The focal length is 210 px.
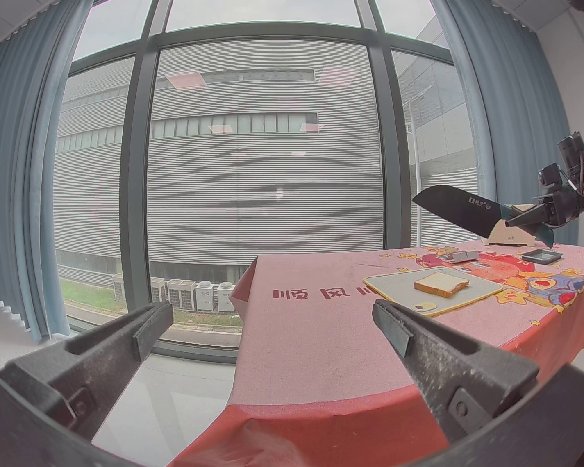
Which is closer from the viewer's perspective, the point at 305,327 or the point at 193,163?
the point at 305,327

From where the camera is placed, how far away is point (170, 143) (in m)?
1.046

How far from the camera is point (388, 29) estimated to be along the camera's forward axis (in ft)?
3.363

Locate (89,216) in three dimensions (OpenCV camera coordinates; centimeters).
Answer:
(-128.6, -6.3, 100.3)

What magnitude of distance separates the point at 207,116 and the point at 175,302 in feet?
3.750

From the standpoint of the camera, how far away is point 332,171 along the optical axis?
115.5cm

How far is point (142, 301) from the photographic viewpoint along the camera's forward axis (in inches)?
41.27

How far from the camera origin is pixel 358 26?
1.033 metres

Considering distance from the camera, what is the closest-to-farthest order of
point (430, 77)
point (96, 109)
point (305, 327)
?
1. point (305, 327)
2. point (96, 109)
3. point (430, 77)

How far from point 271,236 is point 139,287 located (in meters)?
0.819

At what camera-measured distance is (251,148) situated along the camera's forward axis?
1.094m

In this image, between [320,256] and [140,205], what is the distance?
40.35 inches

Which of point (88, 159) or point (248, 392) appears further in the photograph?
point (88, 159)

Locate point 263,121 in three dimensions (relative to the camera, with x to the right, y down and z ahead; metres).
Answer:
(-0.149, -0.622, 1.077)

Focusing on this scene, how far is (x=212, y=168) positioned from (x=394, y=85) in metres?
1.149

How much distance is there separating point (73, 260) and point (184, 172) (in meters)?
1.058

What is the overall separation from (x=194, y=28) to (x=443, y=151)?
1783 millimetres

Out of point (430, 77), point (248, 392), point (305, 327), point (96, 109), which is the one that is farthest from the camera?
point (430, 77)

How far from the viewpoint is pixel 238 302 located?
669 millimetres

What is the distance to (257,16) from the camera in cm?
95.4

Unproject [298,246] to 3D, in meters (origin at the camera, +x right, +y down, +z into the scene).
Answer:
(0.036, 0.072, 1.197)

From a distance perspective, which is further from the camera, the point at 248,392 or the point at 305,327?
the point at 305,327

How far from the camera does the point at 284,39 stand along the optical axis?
998mm
